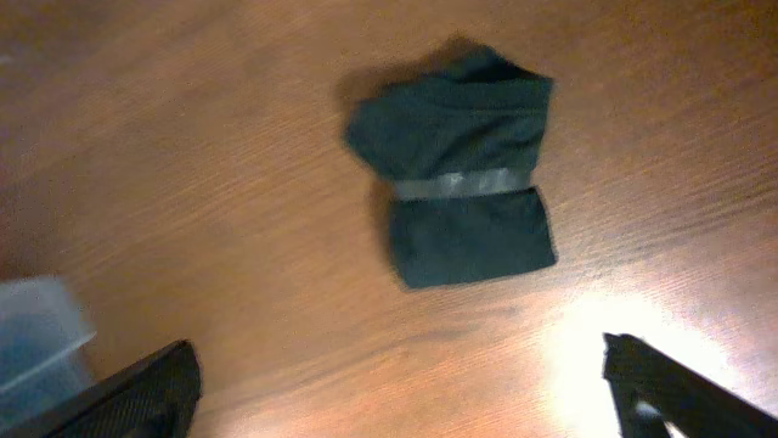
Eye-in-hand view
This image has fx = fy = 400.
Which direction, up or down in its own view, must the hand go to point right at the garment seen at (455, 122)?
up
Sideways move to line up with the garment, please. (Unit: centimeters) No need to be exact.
5 cm to the right
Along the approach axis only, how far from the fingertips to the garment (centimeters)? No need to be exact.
20 cm
